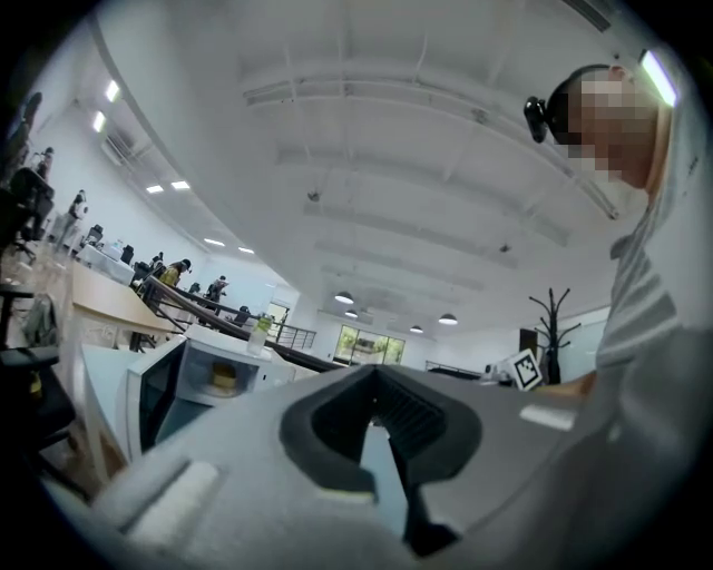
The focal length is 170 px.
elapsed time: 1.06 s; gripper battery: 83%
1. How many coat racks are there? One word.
One
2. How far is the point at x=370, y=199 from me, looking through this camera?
327 cm
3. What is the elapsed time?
The elapsed time is 1.06 s.
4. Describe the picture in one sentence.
A fisheye view from a gripper shows a bright white room with a microwave-like appliance, a dark coat rack, a person in a grey top with a blurred face close by on the right, and other people in the background.
